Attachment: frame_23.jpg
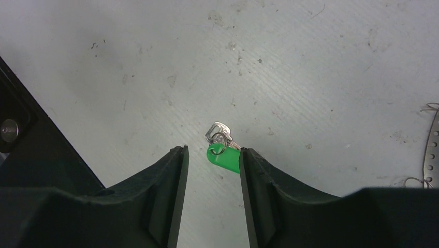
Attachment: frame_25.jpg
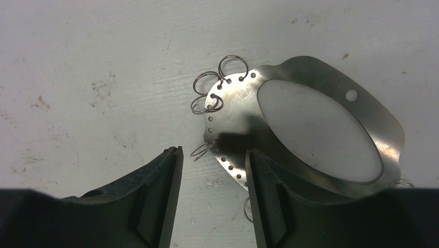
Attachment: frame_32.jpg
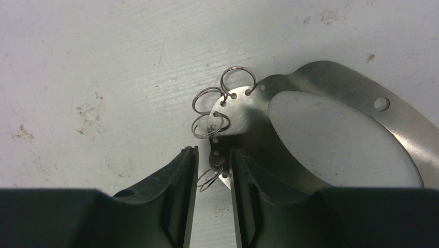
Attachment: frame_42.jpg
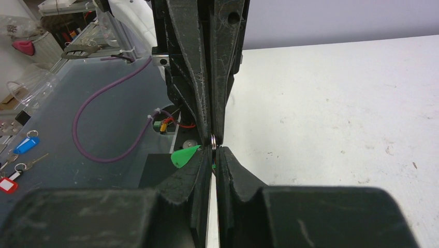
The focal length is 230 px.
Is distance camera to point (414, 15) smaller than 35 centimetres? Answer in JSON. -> {"estimate": false}
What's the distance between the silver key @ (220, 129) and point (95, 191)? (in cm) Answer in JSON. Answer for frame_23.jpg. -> {"estimate_cm": 17}
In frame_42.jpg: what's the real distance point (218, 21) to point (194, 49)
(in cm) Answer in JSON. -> {"estimate_cm": 2}
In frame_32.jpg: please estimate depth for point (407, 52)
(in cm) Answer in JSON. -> {"estimate_cm": 14}
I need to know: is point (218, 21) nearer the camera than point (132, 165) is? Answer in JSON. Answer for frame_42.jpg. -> {"estimate": true}
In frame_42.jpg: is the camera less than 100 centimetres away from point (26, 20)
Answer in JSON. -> {"estimate": false}
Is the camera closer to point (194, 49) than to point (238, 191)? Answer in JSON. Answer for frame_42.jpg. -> {"estimate": false}
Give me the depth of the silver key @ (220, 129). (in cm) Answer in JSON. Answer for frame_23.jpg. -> {"estimate_cm": 23}
